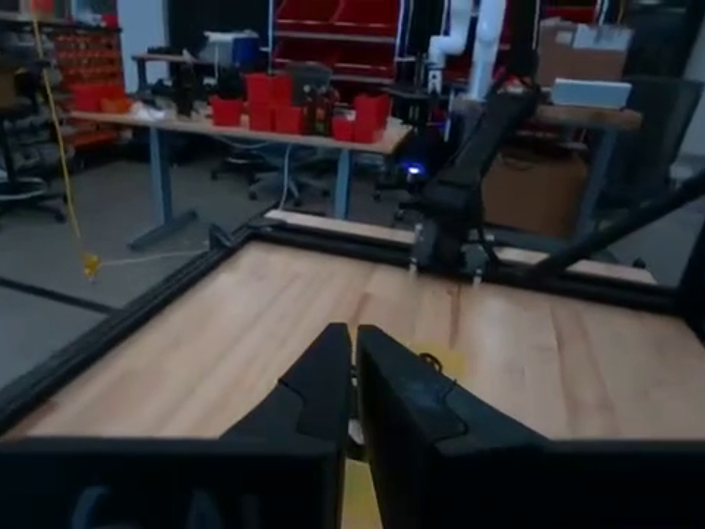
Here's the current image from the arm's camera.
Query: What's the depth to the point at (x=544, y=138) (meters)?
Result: 2.615
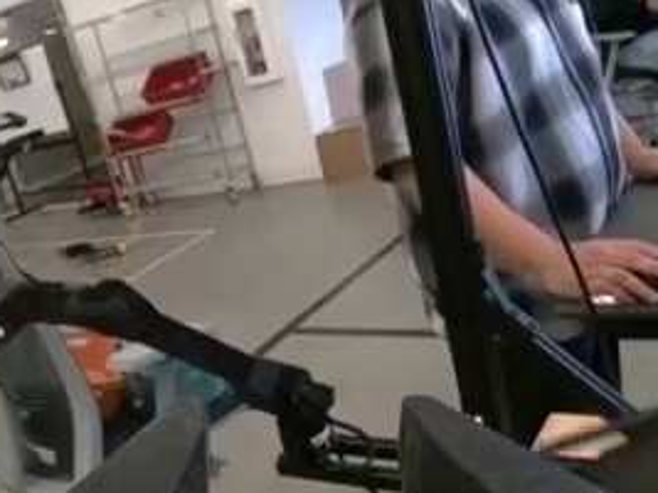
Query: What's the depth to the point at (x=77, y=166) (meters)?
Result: 5.989
